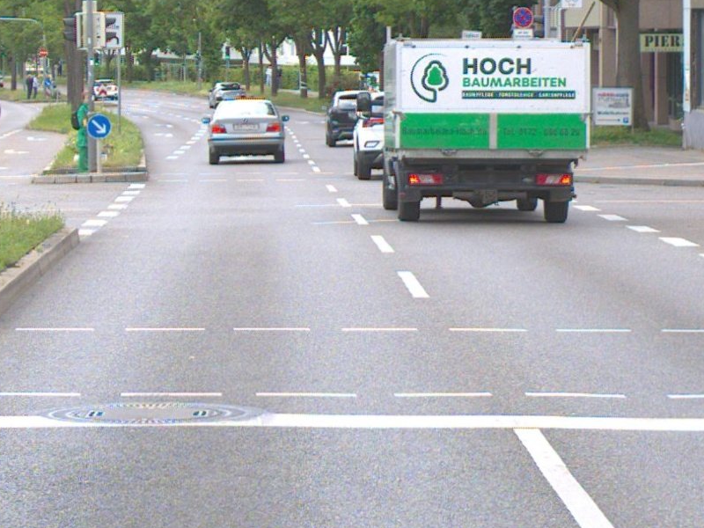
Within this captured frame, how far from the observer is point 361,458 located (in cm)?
1297

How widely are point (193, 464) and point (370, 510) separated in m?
1.55

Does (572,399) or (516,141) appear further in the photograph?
(516,141)

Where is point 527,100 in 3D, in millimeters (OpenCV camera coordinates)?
(1960, -1813, 33729)

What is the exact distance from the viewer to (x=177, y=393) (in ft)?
51.5

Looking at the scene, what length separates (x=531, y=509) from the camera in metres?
11.5

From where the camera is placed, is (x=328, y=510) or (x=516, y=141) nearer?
(x=328, y=510)

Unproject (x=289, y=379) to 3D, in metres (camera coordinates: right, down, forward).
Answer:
(-0.34, 0.63, 16.46)

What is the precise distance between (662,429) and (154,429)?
2.38 m

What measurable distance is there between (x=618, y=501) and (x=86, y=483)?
2.13m

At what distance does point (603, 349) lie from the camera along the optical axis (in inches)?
724

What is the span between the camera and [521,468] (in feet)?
41.7

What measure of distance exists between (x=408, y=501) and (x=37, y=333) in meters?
7.74

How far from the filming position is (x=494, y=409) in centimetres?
1496

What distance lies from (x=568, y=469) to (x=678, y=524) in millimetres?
1615

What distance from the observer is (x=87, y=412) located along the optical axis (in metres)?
14.7

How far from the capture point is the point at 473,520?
37.0 feet

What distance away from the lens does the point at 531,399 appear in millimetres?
15459

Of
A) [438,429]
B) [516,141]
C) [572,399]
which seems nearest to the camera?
[438,429]

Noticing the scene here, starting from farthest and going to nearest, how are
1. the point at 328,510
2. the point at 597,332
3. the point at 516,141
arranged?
the point at 516,141 → the point at 597,332 → the point at 328,510

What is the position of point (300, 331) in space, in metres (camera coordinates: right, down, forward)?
(-0.34, 0.43, 19.65)

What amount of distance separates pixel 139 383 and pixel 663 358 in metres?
3.38

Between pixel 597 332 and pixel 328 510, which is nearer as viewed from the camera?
pixel 328 510
